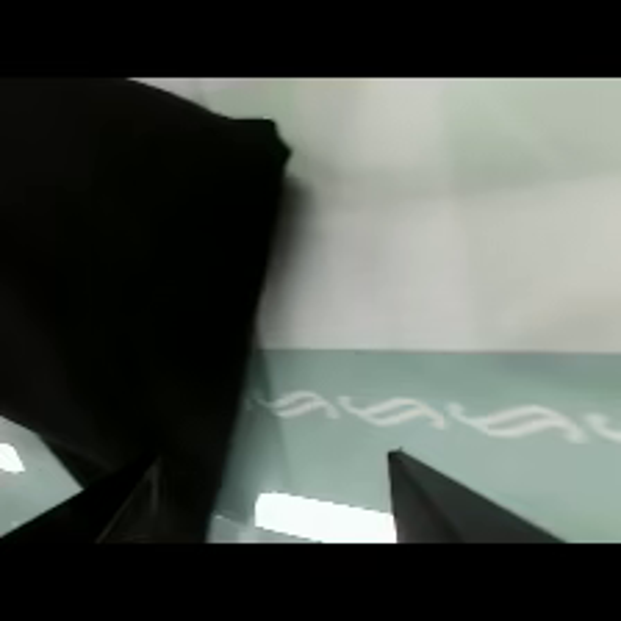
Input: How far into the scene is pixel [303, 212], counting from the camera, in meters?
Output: About 0.181 m.
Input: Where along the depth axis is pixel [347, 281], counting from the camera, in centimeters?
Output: Its depth is about 17.9 cm.
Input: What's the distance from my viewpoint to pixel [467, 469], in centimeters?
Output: It's about 17.4 cm away.
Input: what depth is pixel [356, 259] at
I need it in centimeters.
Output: I'd estimate 17.5 cm.
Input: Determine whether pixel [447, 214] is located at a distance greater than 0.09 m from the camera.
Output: yes
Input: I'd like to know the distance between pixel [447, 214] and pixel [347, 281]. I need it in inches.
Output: It comes to 1.3 in.
